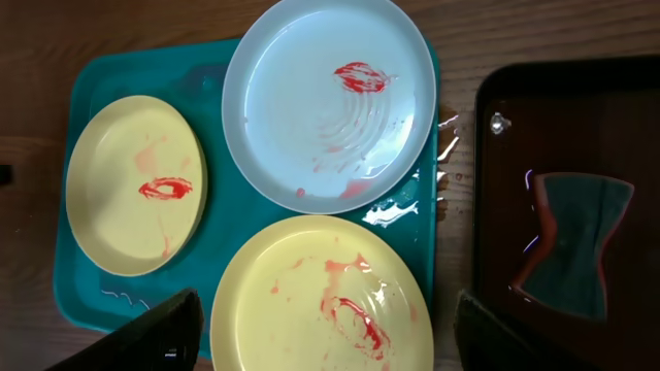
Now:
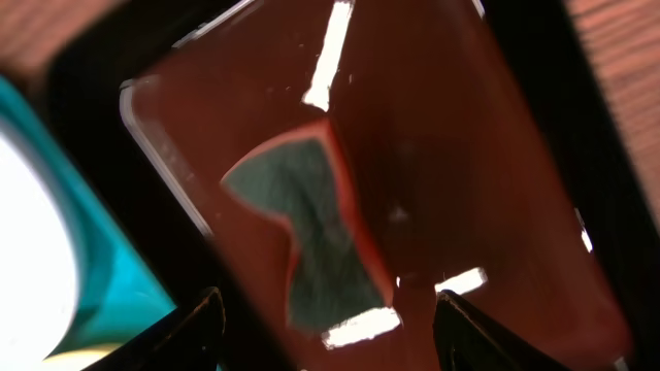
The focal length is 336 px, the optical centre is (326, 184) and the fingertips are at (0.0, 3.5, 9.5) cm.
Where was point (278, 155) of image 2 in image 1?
[599, 183]
